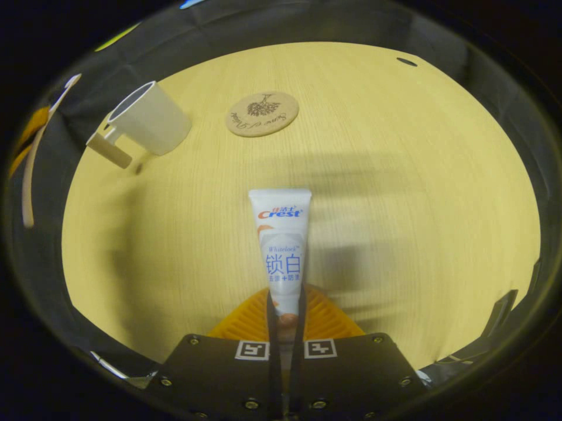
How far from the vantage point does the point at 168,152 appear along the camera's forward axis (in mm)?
220

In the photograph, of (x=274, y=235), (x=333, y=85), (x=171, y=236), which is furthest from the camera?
(x=333, y=85)

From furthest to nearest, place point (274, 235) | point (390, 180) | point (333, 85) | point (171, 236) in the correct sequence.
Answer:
point (333, 85) → point (171, 236) → point (390, 180) → point (274, 235)

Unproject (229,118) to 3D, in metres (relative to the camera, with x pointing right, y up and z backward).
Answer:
(-0.067, 0.133, -0.208)

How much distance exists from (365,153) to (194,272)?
0.728 ft

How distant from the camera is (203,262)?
6.58 inches

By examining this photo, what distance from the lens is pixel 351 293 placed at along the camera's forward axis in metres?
0.137

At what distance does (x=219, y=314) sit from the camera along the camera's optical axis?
5.87 inches

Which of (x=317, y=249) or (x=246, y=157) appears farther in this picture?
(x=246, y=157)

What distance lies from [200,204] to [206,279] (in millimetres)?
87

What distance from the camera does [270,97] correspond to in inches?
8.20

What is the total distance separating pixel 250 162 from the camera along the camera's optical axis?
189mm

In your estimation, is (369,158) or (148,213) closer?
(369,158)

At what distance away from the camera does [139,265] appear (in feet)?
0.590

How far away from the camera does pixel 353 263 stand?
14.4cm

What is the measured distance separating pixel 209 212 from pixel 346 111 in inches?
8.09

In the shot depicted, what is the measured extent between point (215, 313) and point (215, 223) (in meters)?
0.102

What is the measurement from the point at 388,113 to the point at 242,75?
260 mm

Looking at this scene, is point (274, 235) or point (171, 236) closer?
point (274, 235)

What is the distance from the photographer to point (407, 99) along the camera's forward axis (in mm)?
185

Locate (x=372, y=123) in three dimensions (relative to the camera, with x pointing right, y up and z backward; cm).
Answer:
(10.6, 11.7, -18.0)

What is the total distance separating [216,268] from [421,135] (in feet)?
0.945

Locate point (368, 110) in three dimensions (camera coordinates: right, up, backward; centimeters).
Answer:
(10.9, 14.4, -18.7)
